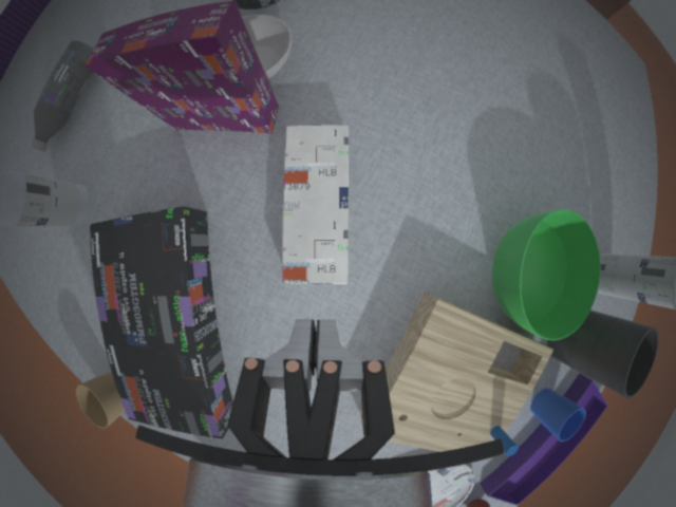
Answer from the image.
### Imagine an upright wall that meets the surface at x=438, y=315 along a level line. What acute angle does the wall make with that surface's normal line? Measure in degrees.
0 degrees.

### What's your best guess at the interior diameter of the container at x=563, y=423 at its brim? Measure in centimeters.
4.3 cm.

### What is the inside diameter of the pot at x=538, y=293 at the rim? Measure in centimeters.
11.9 cm.

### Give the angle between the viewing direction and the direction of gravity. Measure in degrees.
2 degrees.

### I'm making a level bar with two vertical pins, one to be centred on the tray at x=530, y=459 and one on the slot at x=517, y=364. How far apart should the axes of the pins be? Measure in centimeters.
21.8 cm.

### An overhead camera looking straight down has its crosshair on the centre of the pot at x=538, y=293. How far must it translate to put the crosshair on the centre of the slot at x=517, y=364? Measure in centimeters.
9.4 cm.

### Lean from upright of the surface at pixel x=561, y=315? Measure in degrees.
6 degrees.

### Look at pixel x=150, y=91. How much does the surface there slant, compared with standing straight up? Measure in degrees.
0 degrees.

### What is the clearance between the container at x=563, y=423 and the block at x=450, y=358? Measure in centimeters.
5.2 cm.

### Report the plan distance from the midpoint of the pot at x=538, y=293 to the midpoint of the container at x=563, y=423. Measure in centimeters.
18.1 cm.

